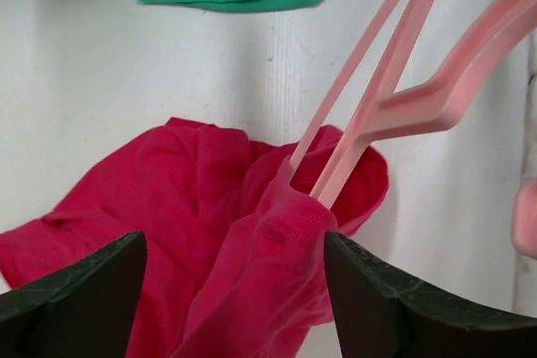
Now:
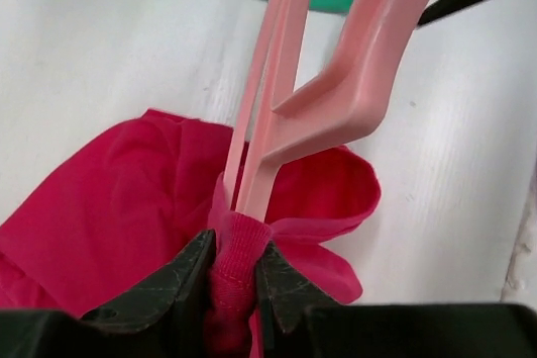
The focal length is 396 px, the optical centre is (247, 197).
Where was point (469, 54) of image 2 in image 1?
[438, 11]
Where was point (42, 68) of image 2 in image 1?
[69, 120]
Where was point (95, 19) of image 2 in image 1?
[101, 68]
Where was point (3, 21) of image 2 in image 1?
[30, 89]
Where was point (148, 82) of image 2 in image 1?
[157, 111]
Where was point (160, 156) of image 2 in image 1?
[179, 173]
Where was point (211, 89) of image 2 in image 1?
[210, 104]
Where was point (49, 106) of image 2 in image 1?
[82, 151]
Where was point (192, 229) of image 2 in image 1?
[218, 229]
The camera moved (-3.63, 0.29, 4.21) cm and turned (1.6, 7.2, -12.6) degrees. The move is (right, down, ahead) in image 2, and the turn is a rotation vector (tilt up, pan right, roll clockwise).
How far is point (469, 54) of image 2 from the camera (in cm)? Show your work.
Match in image 1: (438, 11)
Lens distortion: small
With the camera's turn undone = (438, 11) rotated by (-1.6, -7.2, 12.6) degrees = (410, 72)
Disparity in x = 410 - 469 = -59 px
Pixels from centre = 410 - 247 = 163 px
Depth = (focal length × move right - pixels from centre × move ahead) / disparity = (396 × (-3.63) - 163 × 4.21) / (-59) = (-1437.48 - 686.23) / (-59) = -2123.71 / (-59) = 36.0 cm
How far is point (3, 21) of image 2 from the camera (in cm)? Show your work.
Match in image 1: (30, 89)
Lens distortion: small
With the camera's turn undone = (30, 89) rotated by (-1.6, -7.2, 12.6) degrees = (-6, 40)
Disparity in y = 40 - 21 = 19 px
Pixels from centre = 40 - 197 = -157 px
Depth = (focal length × move down - pixels from centre × move ahead) / disparity = (396 × 0.29 - (-157) × 4.21) / 19 = (114.84 - (-660.97)) / 19 = 775.81 / 19 = 40.8 cm
